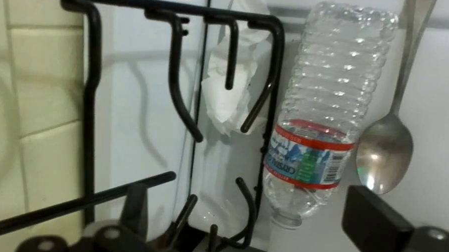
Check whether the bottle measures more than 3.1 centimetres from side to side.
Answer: Yes.
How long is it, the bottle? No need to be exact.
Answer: 19 centimetres.
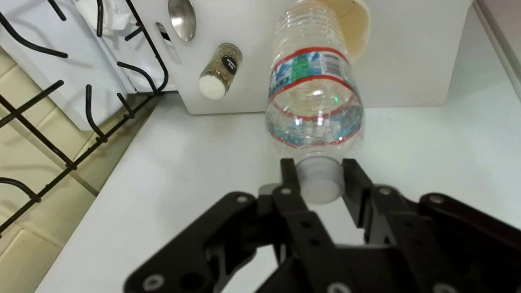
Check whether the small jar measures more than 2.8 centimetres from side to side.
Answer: Yes.
